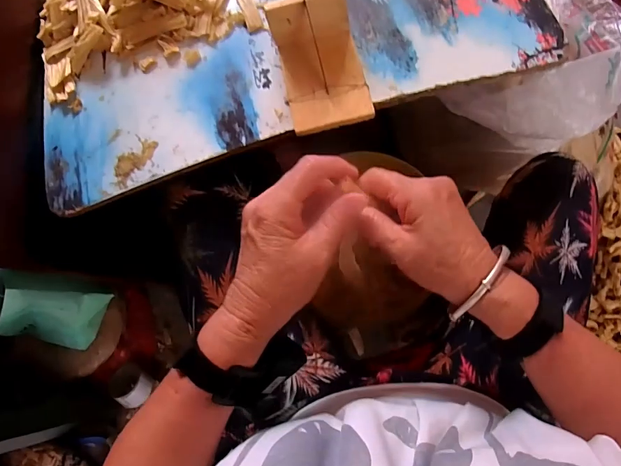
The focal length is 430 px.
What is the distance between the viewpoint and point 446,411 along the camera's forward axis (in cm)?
30.9

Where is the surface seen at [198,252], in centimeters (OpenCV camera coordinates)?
(-11.2, 1.9, 41.9)

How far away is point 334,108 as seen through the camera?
373 mm

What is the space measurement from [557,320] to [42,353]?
90.0cm

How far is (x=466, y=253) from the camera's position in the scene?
11.05 inches

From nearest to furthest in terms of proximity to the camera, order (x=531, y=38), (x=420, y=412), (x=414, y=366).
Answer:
(x=420, y=412) < (x=531, y=38) < (x=414, y=366)

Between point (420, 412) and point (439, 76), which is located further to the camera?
point (439, 76)

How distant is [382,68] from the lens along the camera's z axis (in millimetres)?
389

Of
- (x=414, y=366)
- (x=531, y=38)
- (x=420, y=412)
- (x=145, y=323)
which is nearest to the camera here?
(x=420, y=412)

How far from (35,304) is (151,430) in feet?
1.417

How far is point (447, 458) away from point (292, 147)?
0.646 meters

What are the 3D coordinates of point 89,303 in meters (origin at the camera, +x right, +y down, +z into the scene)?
(-0.382, 0.118, 0.666)

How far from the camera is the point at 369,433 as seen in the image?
26.2 centimetres

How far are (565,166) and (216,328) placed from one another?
0.429m

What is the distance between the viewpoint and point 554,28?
0.376 metres

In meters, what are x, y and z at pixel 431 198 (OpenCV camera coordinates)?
(0.083, -0.024, 0.288)

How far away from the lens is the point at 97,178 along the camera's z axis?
16.01 inches

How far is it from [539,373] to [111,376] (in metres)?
0.756

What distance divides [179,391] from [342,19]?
34.4 centimetres

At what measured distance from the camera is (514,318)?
271 millimetres

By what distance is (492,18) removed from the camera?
0.386m

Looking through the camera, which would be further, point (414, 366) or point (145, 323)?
point (145, 323)
